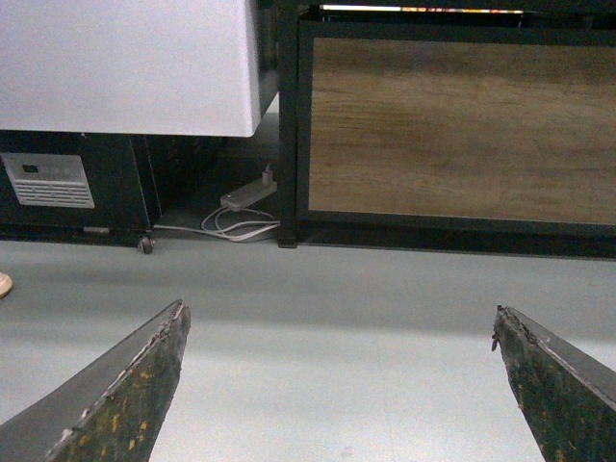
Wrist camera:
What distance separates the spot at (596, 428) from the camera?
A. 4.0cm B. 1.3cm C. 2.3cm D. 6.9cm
D
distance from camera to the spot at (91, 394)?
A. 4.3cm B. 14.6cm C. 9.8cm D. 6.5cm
D
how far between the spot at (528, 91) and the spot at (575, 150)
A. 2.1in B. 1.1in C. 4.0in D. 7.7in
D
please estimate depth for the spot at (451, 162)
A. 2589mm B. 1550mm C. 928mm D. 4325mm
C
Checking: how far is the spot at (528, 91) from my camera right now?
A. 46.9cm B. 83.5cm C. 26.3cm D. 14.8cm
B
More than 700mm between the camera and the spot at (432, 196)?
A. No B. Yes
B
